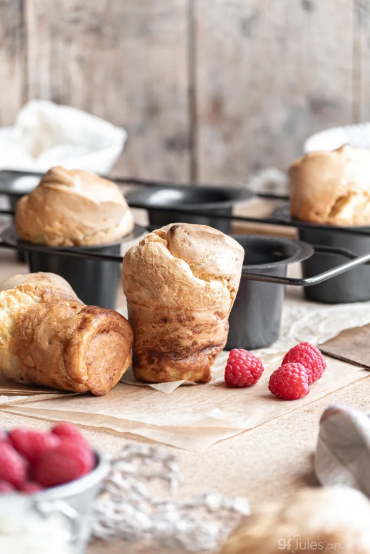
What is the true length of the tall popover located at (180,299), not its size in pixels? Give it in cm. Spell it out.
nine centimetres
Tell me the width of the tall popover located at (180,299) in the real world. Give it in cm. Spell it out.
six centimetres
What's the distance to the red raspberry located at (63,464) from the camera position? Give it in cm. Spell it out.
forty-eight centimetres
